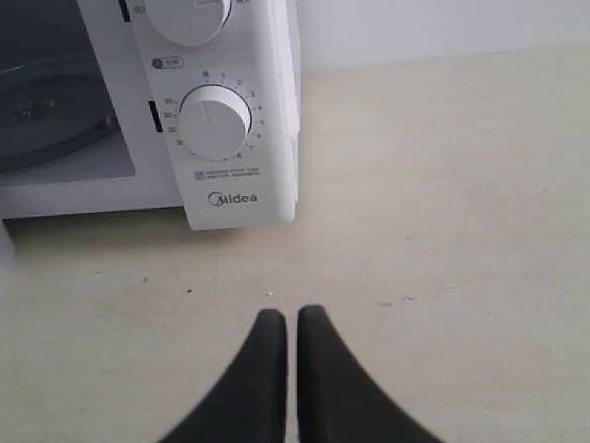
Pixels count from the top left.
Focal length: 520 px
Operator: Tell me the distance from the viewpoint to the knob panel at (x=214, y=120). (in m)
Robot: 0.327 m
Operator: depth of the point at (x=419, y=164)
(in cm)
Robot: 48.0 cm
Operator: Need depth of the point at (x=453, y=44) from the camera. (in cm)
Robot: 64.6 cm
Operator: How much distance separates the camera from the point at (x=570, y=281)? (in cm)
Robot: 35.0 cm
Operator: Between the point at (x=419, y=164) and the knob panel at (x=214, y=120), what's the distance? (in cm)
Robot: 22.5 cm
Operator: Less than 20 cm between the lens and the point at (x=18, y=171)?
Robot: no
